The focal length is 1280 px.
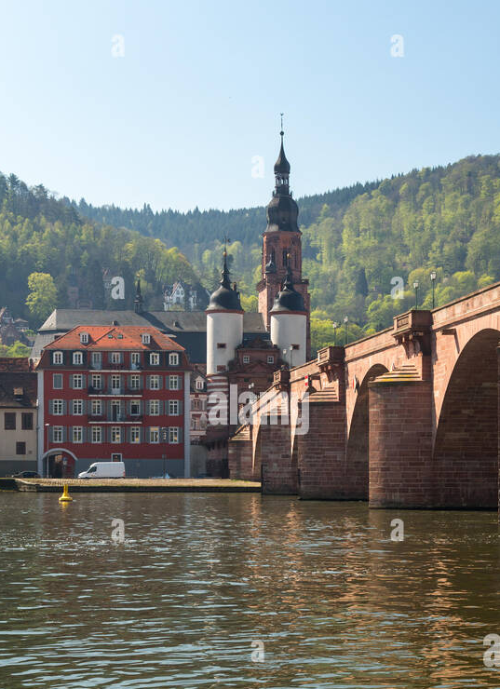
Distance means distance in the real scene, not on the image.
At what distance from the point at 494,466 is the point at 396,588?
103 feet

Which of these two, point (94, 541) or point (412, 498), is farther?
point (412, 498)

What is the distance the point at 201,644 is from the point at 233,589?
6.75 metres

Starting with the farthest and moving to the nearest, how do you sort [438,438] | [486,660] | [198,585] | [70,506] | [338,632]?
[70,506] → [438,438] → [198,585] → [338,632] → [486,660]

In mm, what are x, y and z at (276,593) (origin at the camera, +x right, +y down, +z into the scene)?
(435, 4149, 21128)

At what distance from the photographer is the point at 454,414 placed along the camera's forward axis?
50608mm

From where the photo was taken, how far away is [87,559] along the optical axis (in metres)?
29.1

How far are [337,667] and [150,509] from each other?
146 ft

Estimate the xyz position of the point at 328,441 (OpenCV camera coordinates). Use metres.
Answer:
(4.22, 5.25, 68.96)

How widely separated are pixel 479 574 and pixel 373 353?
39615 mm

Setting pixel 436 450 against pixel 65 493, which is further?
pixel 65 493

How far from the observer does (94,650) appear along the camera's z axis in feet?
48.4

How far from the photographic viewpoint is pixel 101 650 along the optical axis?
14748 millimetres

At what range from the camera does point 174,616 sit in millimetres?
18133

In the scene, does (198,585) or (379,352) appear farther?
(379,352)

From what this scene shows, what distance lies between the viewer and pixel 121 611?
1885cm

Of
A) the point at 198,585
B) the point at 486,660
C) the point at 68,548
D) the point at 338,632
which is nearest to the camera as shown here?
the point at 486,660

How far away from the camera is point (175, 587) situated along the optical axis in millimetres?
22523

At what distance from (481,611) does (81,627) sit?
18.6ft

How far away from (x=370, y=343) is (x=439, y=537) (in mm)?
29850

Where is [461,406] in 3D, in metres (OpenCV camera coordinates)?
(8.33, 2.44, 50.45)

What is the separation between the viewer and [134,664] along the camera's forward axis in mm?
13656

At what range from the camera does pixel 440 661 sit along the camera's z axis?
13.5 meters
